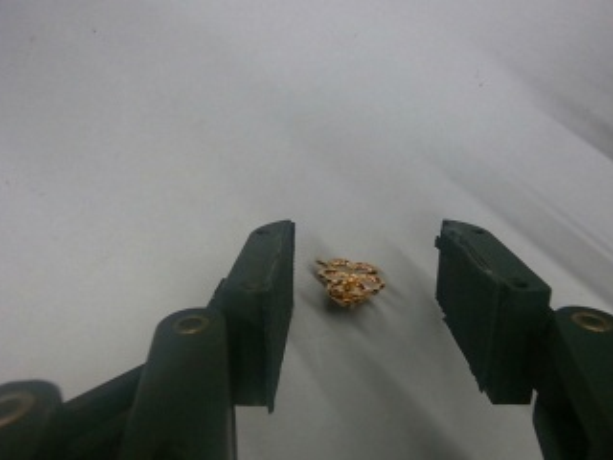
(1) Less than 30 centimetres from the camera: is that where pixel (192, 20) is?
Solution: yes
(2) how much farther is the white tabletop at (117, 144) compared to the small gold ornament at (351, 280)
Measure in centimeters.
Solution: 3.0 centimetres
(3) So how much further back is pixel (443, 188) than pixel (470, 376), then, in centimeters?
Solution: 2.0 centimetres
(4) closest to cam between pixel (407, 334) and pixel (407, 89)?
Solution: pixel (407, 334)
(5) Estimate how far from the lens pixel (25, 79) is. Measure in centimeters.
Solution: 15.1 centimetres
